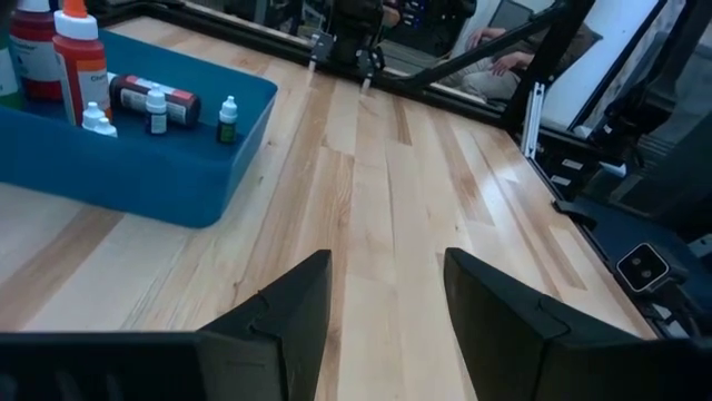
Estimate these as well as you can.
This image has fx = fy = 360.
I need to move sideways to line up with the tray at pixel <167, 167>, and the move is 5.5 inches left.
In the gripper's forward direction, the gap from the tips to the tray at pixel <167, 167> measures 5.5 inches.
